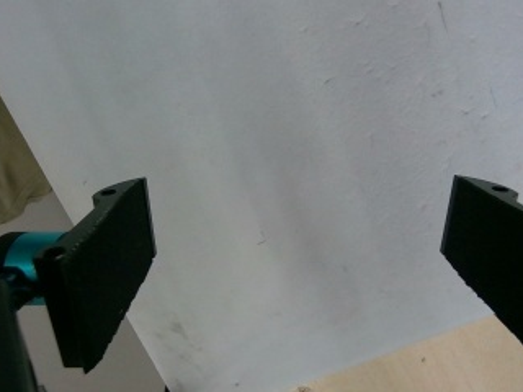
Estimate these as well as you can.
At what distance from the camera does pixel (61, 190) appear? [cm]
Depth: 20.5 centimeters.
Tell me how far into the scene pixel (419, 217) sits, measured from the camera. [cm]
Roughly 20.6 centimeters from the viewpoint.
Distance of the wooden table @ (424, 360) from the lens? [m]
About 0.239 meters.
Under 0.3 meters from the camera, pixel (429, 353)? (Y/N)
Y
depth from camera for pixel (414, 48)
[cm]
Close to 18.7 centimeters.
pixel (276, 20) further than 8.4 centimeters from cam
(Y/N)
Y
